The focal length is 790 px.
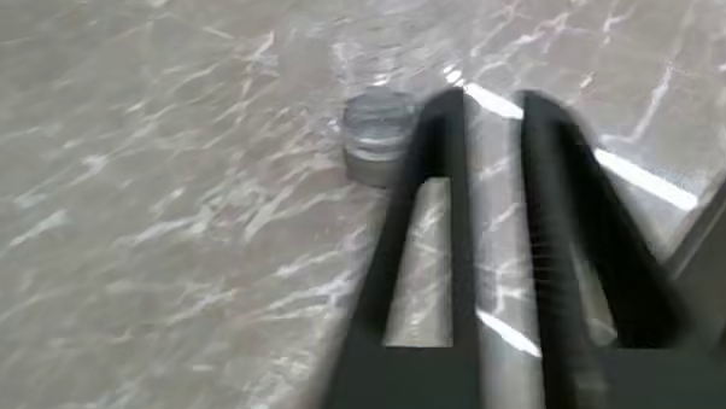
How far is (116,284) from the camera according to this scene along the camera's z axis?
0.303 metres

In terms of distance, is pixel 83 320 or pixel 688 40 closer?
pixel 83 320

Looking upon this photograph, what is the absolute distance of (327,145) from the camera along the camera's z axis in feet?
1.133

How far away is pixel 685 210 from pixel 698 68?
0.308 feet

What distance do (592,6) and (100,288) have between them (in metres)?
0.274

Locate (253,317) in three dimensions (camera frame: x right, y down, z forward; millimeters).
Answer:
(-38, 40, 287)

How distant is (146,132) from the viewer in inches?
14.25

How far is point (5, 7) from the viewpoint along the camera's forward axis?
44.5 cm

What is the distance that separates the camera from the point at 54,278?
30.8 cm

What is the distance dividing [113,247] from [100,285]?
0.72 inches

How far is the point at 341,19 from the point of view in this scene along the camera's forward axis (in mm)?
245

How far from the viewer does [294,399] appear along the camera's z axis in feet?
0.863

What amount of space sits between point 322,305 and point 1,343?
0.113 metres

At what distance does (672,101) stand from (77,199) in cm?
26.3

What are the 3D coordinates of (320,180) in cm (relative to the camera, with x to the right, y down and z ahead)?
(-1.7, -1.1, 33.0)

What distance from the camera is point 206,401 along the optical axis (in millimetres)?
266

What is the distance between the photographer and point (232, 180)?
335 mm

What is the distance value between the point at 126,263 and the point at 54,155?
79 millimetres

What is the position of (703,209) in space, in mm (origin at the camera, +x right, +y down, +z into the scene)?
(136, 2, 301)
